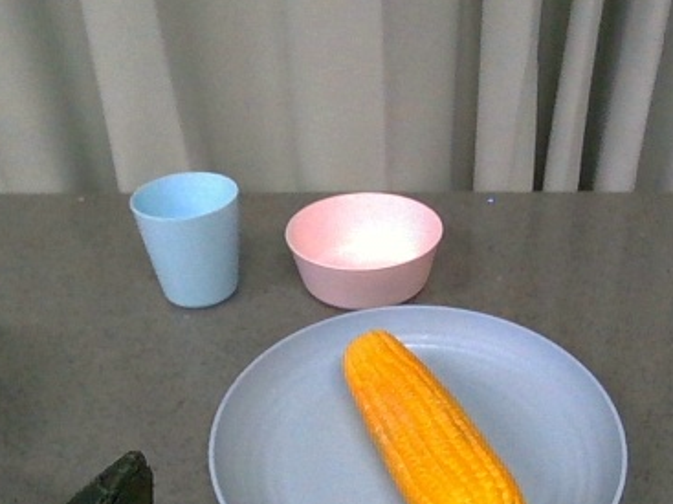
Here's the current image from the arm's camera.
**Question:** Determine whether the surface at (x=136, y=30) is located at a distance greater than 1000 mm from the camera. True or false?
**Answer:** False.

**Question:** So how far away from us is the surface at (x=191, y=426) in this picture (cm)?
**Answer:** Looks like 45.2 cm.

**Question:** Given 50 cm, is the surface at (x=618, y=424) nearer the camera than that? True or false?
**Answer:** True.

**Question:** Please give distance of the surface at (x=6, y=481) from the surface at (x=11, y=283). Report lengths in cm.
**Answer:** About 23.4 cm.

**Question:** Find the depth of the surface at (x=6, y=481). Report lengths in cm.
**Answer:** It's about 42.0 cm away.

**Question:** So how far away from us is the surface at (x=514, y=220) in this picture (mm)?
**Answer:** Its depth is about 677 mm.

